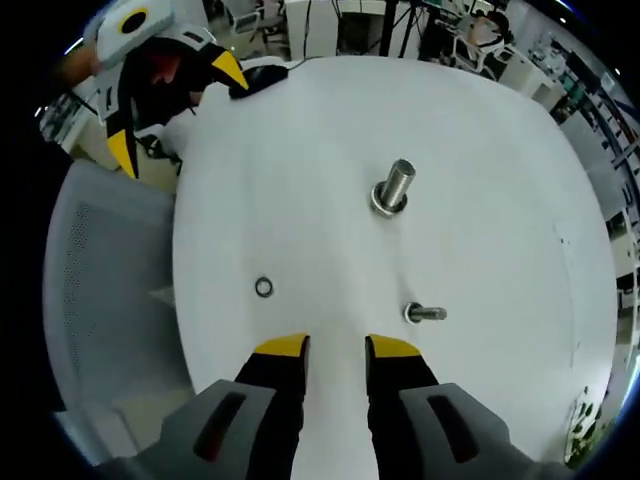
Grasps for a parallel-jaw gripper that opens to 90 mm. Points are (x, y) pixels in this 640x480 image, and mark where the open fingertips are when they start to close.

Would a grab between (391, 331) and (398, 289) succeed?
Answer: No

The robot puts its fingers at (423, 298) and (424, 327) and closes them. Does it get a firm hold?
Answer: Yes

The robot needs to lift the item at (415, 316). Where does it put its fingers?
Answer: [[405, 303], [439, 323]]

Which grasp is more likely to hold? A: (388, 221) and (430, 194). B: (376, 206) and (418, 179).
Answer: B

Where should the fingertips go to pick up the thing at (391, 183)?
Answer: [[365, 200], [419, 176]]

